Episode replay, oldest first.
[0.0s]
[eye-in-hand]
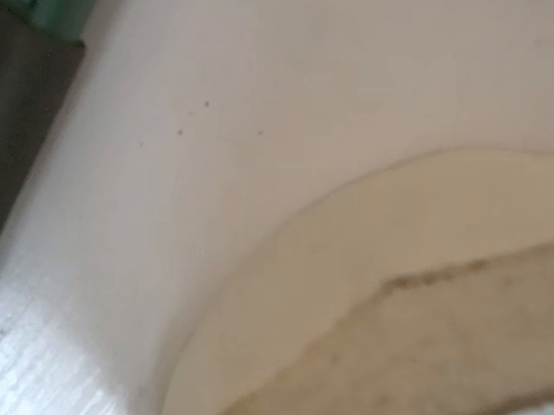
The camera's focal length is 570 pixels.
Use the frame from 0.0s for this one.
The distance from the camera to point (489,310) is 6.5 cm.
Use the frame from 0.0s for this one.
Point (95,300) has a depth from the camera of 9.9 cm.
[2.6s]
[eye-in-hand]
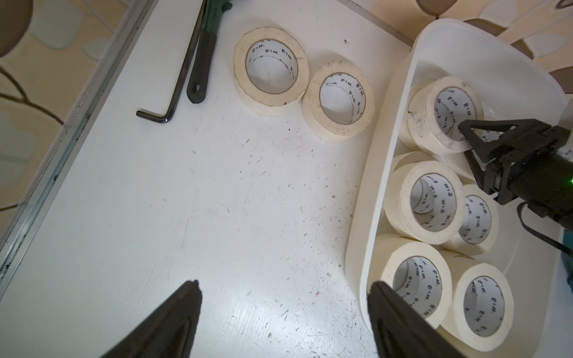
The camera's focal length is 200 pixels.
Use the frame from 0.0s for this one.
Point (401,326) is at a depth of 6.4 cm.
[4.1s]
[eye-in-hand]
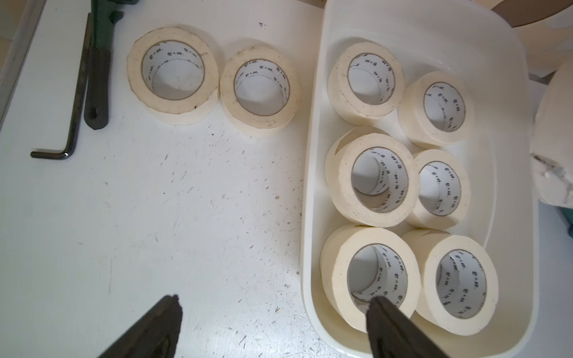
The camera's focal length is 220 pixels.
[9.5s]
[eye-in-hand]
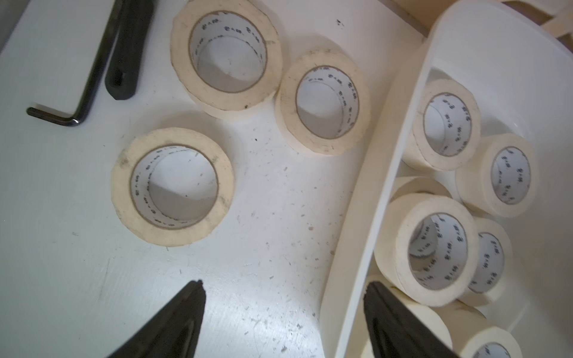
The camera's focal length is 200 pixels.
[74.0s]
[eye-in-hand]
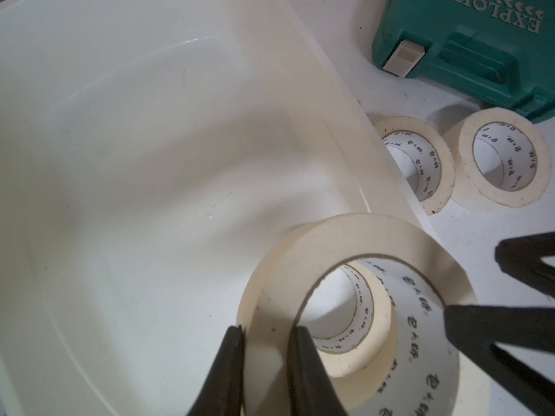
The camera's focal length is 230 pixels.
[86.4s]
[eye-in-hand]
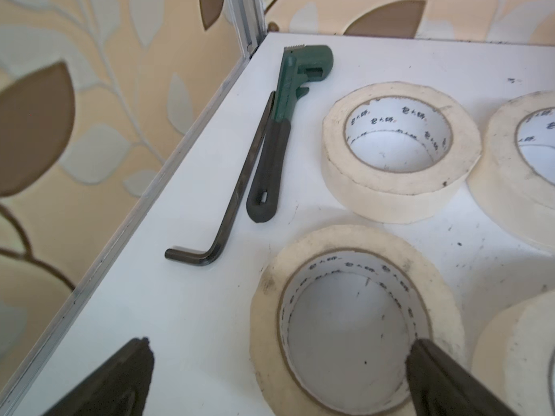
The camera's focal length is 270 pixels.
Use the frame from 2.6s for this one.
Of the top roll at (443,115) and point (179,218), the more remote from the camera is the top roll at (443,115).
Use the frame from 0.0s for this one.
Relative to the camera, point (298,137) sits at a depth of 9.4 cm.
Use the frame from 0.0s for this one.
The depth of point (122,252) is 9.7 cm.
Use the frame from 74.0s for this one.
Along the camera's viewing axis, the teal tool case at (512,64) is 29.4 cm out.
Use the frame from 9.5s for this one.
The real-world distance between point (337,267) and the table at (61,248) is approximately 29.8 cm.
